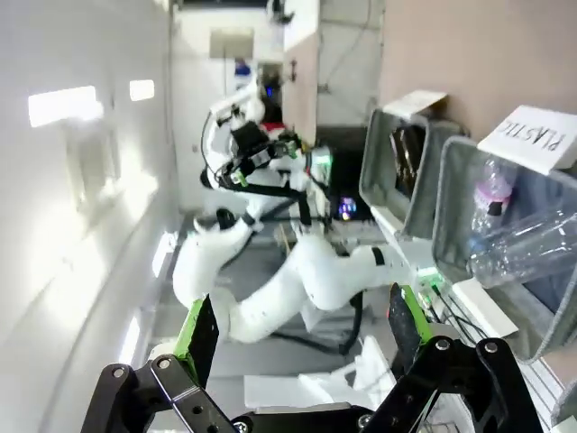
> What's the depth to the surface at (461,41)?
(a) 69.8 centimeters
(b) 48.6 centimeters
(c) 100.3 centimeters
b
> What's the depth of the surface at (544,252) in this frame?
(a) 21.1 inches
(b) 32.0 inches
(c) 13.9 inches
c
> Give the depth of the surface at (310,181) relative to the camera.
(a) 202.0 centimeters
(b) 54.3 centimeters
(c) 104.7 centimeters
a
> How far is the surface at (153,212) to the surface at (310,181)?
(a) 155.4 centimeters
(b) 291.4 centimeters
b
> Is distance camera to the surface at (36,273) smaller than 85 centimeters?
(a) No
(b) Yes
a
